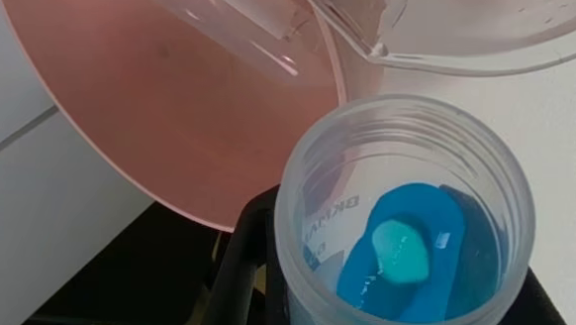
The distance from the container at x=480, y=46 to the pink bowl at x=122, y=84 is 8 inches.
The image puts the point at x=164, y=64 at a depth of 11 inches.
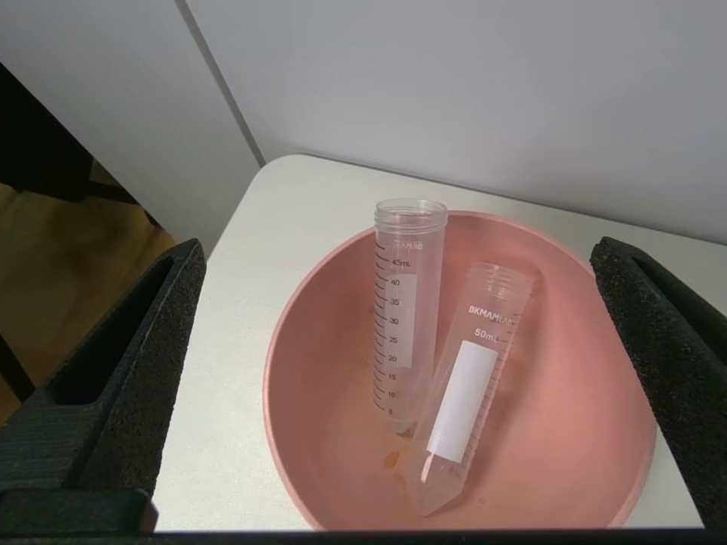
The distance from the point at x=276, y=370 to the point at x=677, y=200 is 9 inches.
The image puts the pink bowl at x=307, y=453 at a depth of 8 inches.
